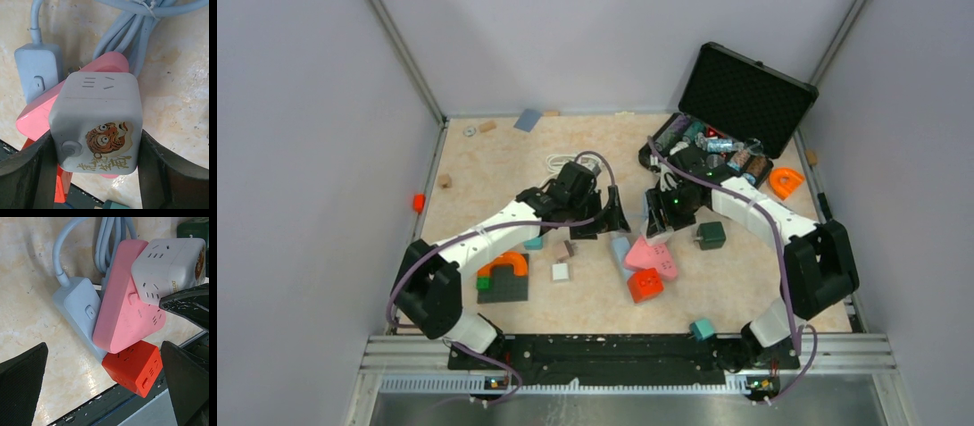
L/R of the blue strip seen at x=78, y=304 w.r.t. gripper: left
